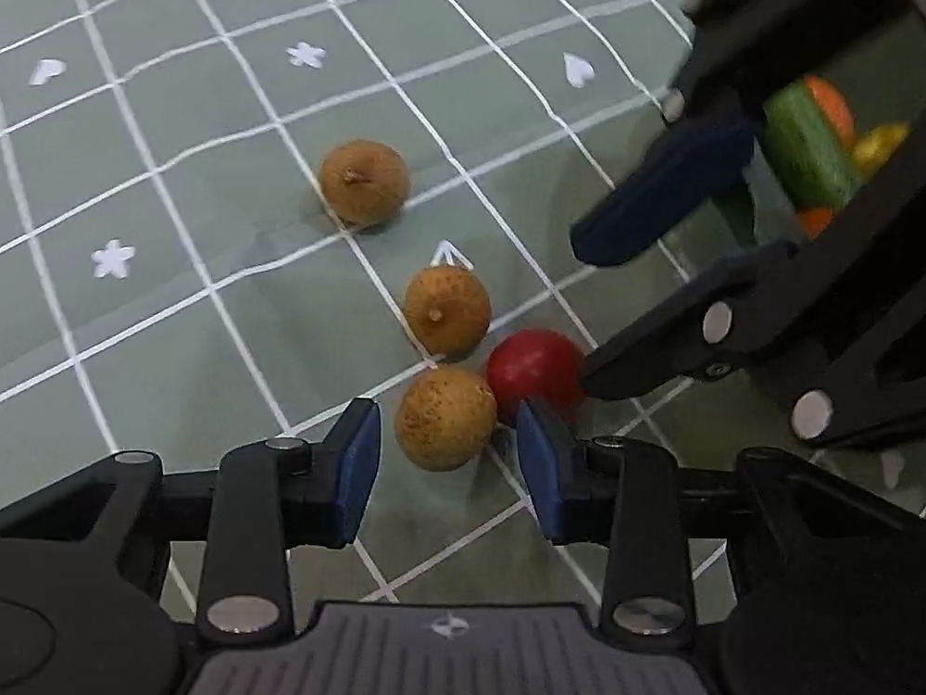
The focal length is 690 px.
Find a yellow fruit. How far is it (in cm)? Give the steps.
Position in the image: (447, 410)
Edge pixels: (428, 470), (462, 369)
Apparent span = sqrt((462 - 428)**2 + (470 - 369)**2) = 107 px
Physical span ~ 2.9 cm
Distance = focal length * physical span / apparent span = 690 * 2.9 / 107 = 18.7 cm
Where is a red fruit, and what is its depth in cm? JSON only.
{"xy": [535, 360], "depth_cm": 18.5}
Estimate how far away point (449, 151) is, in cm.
24.4
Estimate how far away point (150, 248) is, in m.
0.20
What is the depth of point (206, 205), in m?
0.22
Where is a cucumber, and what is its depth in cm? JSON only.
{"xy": [813, 168], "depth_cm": 20.1}
